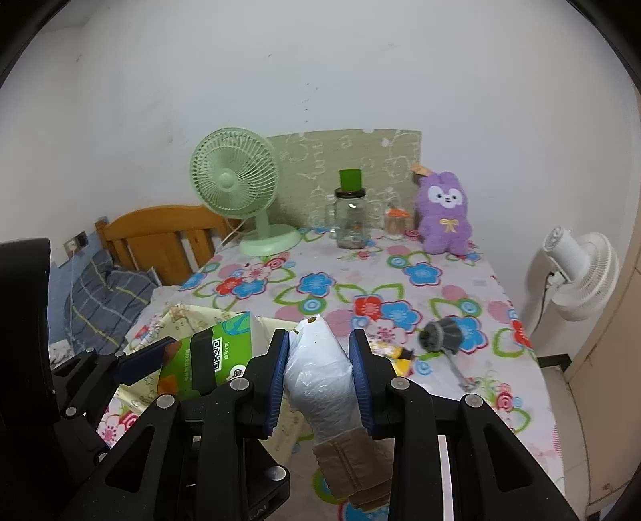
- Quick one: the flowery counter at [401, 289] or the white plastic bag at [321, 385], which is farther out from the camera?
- The flowery counter is further away.
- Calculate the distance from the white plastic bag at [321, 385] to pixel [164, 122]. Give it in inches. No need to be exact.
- Roughly 38 in in a straight line.
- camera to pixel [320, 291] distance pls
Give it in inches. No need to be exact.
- That's 18 in.
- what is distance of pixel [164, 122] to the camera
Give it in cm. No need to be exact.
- Maybe 62 cm.
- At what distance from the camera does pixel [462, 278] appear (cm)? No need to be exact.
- The depth is 45 cm.
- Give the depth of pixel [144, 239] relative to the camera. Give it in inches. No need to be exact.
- Pixel [144, 239] sits about 35 in away.
